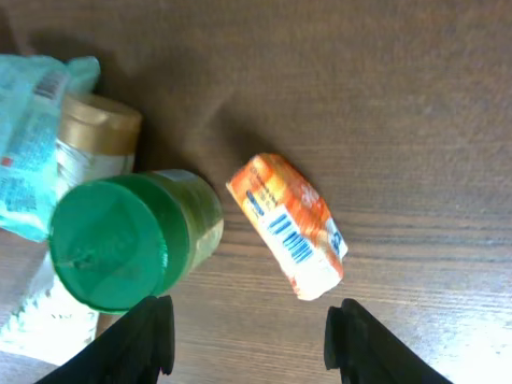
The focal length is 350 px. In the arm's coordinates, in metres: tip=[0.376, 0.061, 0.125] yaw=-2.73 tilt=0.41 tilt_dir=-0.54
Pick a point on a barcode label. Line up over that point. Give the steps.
Barcode label: pixel (279, 224)
Going straight down, the gripper lands at: (286, 244)
Error right in the image ≈ -0.005 m
Error up in the image ≈ 0.010 m
Image right, in the arm's axes = (cos(yaw), sin(yaw)) = (cos(-2.73), sin(-2.73)) = (-0.916, -0.400)
Image up, in the arm's axes = (-sin(yaw), cos(yaw)) = (0.400, -0.916)
Move = error right × image right + error up × image up = -0.005 × (-0.916, -0.400) + 0.010 × (0.400, -0.916) = (0.009, -0.007) m
New position = tip + move = (0.376, 0.061) + (0.009, -0.007) = (0.385, 0.054) m
Length of the move = √(0.009² + (-0.007)²) = 0.011 m
Already lined up (within 0.02 m)? 0.011 < 0.02, so yes
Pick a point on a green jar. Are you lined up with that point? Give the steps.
Green jar: pixel (136, 232)
Going straight down, the gripper lands at: (286, 244)
Error right in the image ≈ -0.066 m
Error up in the image ≈ 0.007 m
Image right, in the arm's axes = (cos(yaw), sin(yaw)) = (cos(-2.73), sin(-2.73)) = (-0.916, -0.400)
Image up, in the arm's axes = (-sin(yaw), cos(yaw)) = (0.400, -0.916)
Move = error right × image right + error up × image up = -0.066 × (-0.916, -0.400) + 0.007 × (0.400, -0.916) = (0.063, 0.020) m
New position = tip + move = (0.376, 0.061) + (0.063, 0.020) = (0.439, 0.081) m
Length of the move = √(0.063² + 0.020²) = 0.066 m
Lined up (within 0.02 m)? 0.066 ≥ 0.02, so no
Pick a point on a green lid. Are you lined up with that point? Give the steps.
Green lid: pixel (107, 243)
Going straight down, the gripper lands at: (286, 244)
Error right in the image ≈ -0.082 m
Error up in the image ≈ 0.001 m
Image right, in the arm's axes = (cos(yaw), sin(yaw)) = (cos(-2.73), sin(-2.73)) = (-0.916, -0.400)
Image up, in the arm's axes = (-sin(yaw), cos(yaw)) = (0.400, -0.916)
Move = error right × image right + error up × image up = -0.082 × (-0.916, -0.400) + 0.001 × (0.400, -0.916) = (0.076, 0.032) m
New position = tip + move = (0.376, 0.061) + (0.076, 0.032) = (0.452, 0.093) m
Length of the move = √(0.076² + 0.032²) = 0.082 m
Lined up (within 0.02 m)? 0.082 ≥ 0.02, so no
